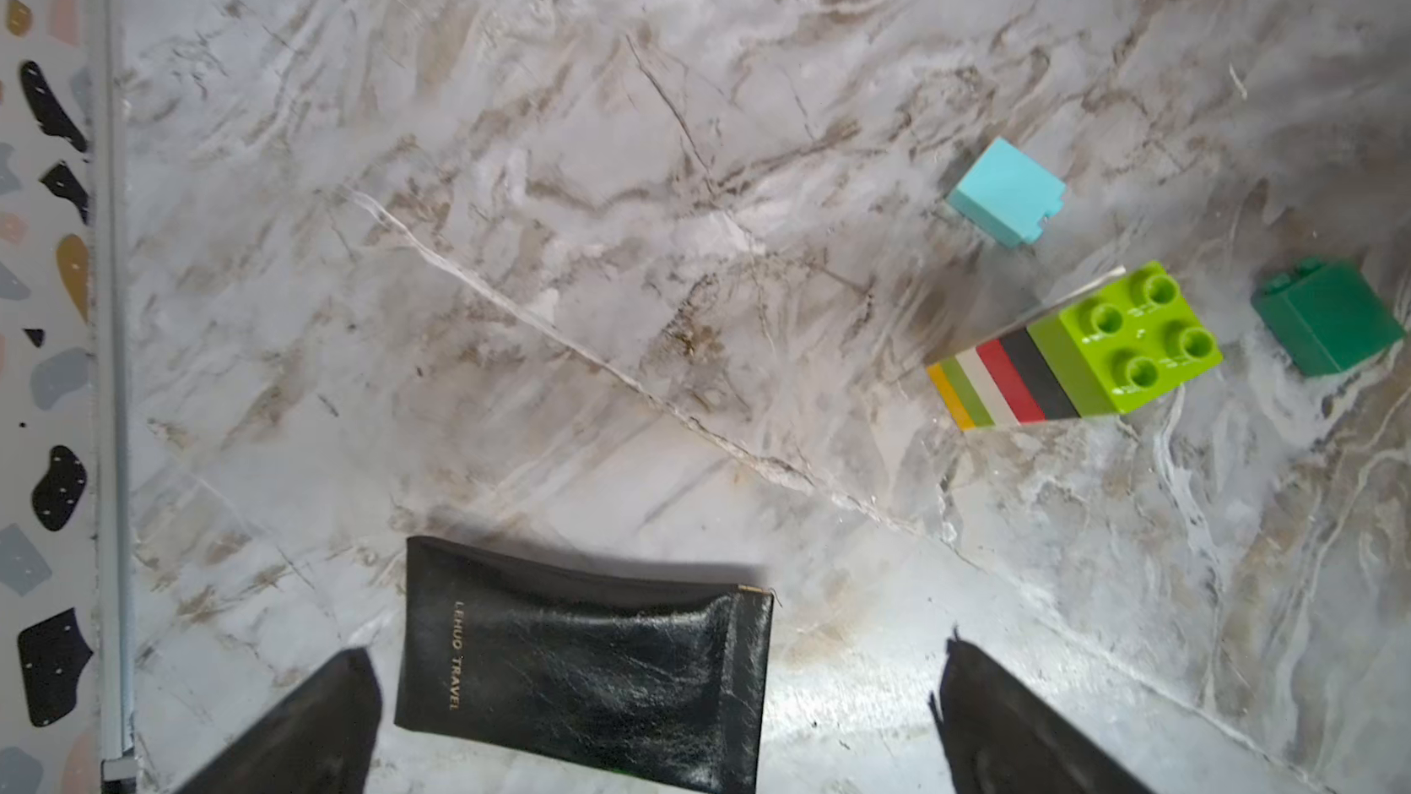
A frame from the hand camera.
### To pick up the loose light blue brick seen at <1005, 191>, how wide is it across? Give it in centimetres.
4.3

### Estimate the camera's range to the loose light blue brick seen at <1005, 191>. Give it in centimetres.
27.6

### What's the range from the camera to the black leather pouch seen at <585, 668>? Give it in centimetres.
26.2

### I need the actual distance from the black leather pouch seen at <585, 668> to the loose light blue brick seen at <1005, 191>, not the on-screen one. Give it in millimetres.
292

